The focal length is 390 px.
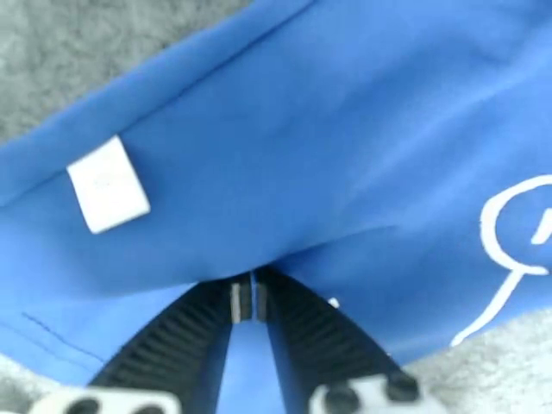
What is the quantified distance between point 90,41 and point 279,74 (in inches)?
1.74

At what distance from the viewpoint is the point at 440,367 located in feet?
0.56

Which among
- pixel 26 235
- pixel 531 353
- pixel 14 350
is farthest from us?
pixel 531 353

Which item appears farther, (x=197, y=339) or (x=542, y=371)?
(x=542, y=371)

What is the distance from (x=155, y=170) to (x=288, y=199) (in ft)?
0.12

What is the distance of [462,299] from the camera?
128 mm

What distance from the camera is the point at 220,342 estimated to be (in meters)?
0.10

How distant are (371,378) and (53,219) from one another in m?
0.09

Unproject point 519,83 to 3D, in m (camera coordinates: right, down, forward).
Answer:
(0.062, -0.031, 0.098)

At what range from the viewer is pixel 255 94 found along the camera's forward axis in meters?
0.09

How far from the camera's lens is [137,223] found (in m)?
0.11

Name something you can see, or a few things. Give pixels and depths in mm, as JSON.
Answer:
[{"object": "blue shirt", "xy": [345, 155], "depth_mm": 104}]

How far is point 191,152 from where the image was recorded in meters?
0.10

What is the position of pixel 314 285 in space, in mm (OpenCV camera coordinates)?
(12, 25, 124)

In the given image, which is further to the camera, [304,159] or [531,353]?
[531,353]

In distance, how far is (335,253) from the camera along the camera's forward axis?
0.395 feet

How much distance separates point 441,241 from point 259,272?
5.6cm

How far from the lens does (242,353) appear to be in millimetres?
132
